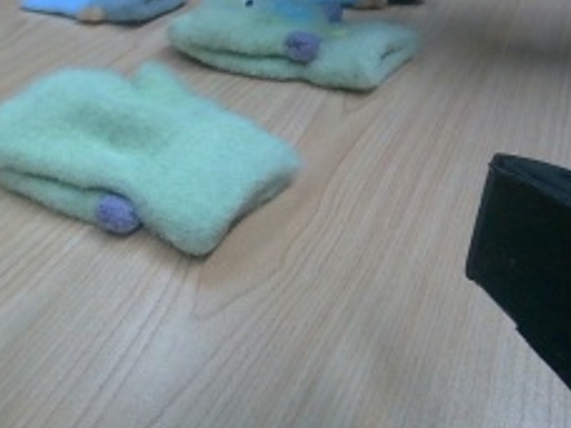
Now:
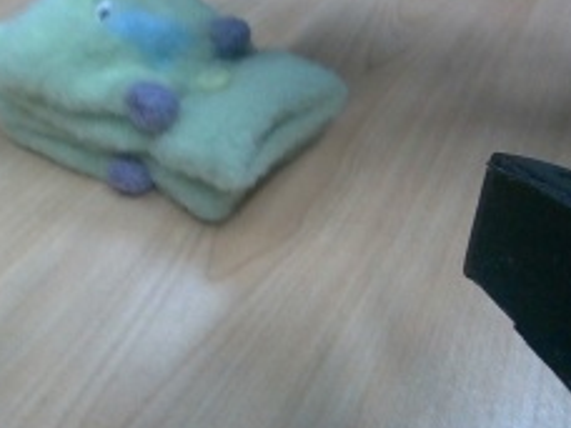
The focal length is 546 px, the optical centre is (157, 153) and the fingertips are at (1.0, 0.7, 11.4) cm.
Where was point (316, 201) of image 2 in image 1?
[297, 240]
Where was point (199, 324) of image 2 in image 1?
[184, 363]
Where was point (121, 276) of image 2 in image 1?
[107, 317]
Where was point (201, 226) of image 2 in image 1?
[187, 265]
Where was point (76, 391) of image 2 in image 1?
out of view
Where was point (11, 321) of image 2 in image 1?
out of view
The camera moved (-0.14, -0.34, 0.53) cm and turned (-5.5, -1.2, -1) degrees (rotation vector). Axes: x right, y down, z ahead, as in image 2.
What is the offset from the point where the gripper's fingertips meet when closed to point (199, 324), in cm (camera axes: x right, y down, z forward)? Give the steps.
In image 1: (184, 363)
Lens distortion: small
With the camera's turn undone = (184, 363) rotated by (5.5, 1.2, 1) degrees = (191, 306)
Disparity in y = 306 - 324 = -18 px
Pixels from centre = 306 - 153 = 153 px
Depth = (focal length * move down - pixels from centre * move ahead) / disparity = (546 * (-0.34) - 153 * 0.53) / (-18) = (-185.64 - 81.09) / (-18) = -266.73 / (-18) = 14.8 cm
Right of the camera = (x - centre x) * depth / focal length = (199 - 157) * 14.8 / 546 = 1.1 cm
Down from the camera = (y - centre y) * depth / focal length = (324 - 153) * 14.8 / 546 = 4.6 cm
From the fingertips = (right, down, depth) - fingertips = (1.1, 4.6, 14.8) - (1.0, 0.7, 11.4) = (0.1, 3.9, 3.4) cm
If I closed now, would that point be between the fingertips? no
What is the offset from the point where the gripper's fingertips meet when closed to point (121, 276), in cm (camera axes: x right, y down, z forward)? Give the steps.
In image 1: (107, 317)
Lens distortion: small
With the camera's turn undone = (107, 317) rotated by (5.5, 1.2, 1) degrees = (117, 260)
Disparity in y = 260 - 276 = -16 px
Pixels from centre = 260 - 153 = 107 px
Depth = (focal length * move down - pixels from centre * move ahead) / disparity = (546 * (-0.34) - 107 * 0.53) / (-16) = (-185.64 - 56.71) / (-16) = -242.35 / (-16) = 15.1 cm
Right of the camera = (x - centre x) * depth / focal length = (121 - 157) * 15.1 / 546 = -1.0 cm
Down from the camera = (y - centre y) * depth / focal length = (276 - 153) * 15.1 / 546 = 3.4 cm
From the fingertips = (right, down, depth) - fingertips = (-1.0, 3.4, 15.1) - (1.0, 0.7, 11.4) = (-2.0, 2.7, 3.7) cm
If I closed now, would that point be between the fingertips? no
